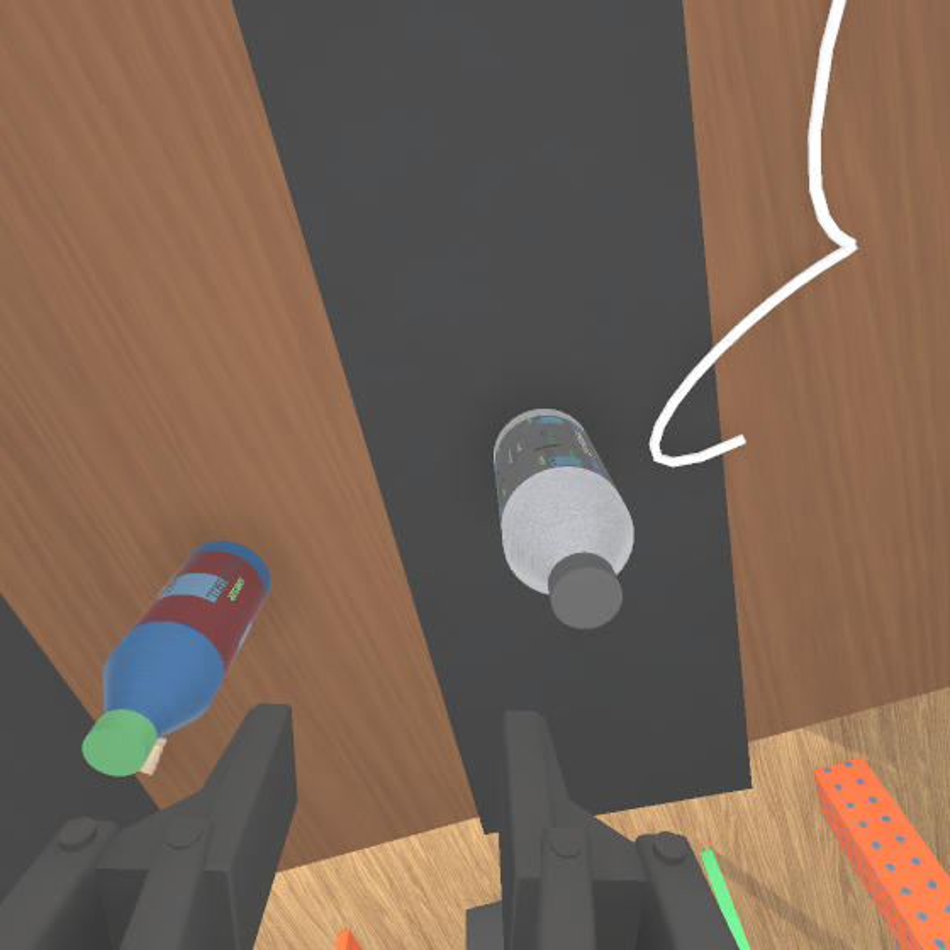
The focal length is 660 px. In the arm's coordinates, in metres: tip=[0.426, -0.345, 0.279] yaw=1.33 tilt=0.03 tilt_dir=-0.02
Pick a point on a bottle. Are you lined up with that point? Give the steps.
Bottle: pixel (562, 516)
Spot straight below the gripper: (445, 377)
Offset right in the picture ≈ 0.059 m
Offset up in the picture ≈ -0.029 m
Picture right, in the arm's axes = (cos(yaw), sin(yaw)) = (cos(1.33), sin(1.33)) = (0.238, 0.971)
Picture up, in the arm's axes = (-sin(yaw), cos(yaw)) = (-0.971, 0.238)
Move = offset right × picture right + offset up × picture up = 0.059 × (0.238, 0.971) + (-0.029) × (-0.971, 0.238) = (0.042, 0.050) m
Goal = tip + move = (0.426, -0.345) + (0.042, 0.050) = (0.468, -0.295) m
Length of the move = √(0.042² + 0.050²) = 0.065 m
Lined up (within 0.02 m)? 0.065 ≥ 0.02, so no
